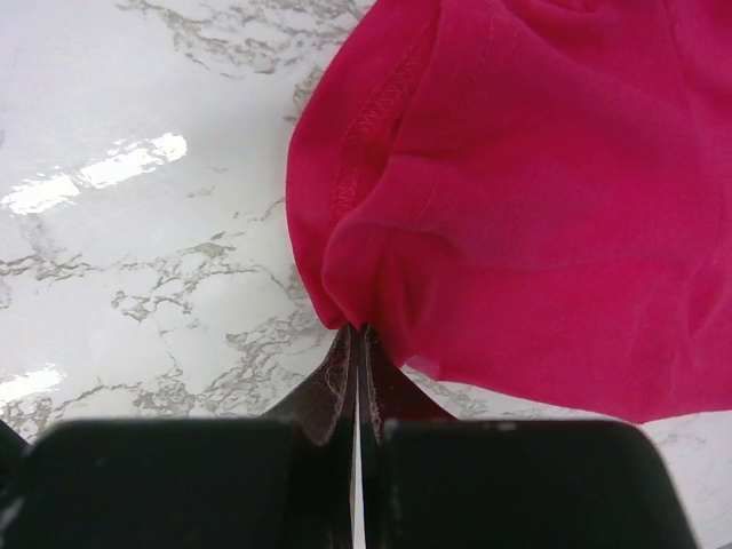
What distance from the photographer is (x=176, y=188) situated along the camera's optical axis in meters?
0.128

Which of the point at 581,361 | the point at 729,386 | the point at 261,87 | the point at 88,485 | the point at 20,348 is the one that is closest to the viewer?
the point at 88,485

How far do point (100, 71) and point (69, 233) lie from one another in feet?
0.152

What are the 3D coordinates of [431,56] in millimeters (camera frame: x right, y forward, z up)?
(18, 117, 57)

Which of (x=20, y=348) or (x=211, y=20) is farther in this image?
(x=20, y=348)

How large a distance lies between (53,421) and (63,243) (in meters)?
0.072

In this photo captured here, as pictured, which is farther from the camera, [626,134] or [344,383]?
[626,134]

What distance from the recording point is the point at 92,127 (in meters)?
0.115

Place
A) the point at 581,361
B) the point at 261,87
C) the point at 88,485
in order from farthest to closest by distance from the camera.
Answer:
1. the point at 581,361
2. the point at 261,87
3. the point at 88,485

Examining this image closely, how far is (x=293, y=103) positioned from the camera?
0.124 m

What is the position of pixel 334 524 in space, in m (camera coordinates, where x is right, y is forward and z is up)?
(-0.004, 0.064, -0.036)

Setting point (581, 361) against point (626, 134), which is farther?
point (581, 361)

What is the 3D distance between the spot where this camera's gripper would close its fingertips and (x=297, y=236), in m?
0.039

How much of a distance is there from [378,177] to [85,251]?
0.291 feet

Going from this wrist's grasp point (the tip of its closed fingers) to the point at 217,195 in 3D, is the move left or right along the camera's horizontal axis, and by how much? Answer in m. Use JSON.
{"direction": "left", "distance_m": 0.041}

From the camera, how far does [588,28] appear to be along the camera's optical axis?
4.95 inches

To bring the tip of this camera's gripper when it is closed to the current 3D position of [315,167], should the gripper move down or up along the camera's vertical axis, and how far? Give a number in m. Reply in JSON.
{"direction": "up", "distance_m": 0.052}

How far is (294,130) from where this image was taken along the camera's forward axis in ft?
0.413

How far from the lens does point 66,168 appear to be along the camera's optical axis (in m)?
0.119

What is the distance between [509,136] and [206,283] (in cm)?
10.6

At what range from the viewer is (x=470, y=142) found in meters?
0.134

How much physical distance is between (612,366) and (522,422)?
191 mm

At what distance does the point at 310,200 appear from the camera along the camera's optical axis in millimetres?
132

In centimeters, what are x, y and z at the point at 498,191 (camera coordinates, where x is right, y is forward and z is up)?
(4.0, 13.5, 2.5)

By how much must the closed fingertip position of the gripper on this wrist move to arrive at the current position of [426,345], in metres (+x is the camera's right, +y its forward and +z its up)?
(0.025, 0.018, -0.006)

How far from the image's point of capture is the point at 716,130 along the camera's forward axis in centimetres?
15.3
